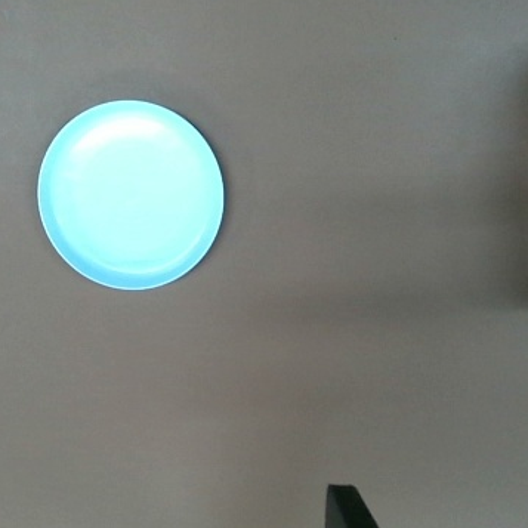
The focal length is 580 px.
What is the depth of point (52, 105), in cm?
56.2
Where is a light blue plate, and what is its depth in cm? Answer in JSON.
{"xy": [130, 190], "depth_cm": 57.3}
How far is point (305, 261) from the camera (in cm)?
58.9
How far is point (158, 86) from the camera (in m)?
0.552
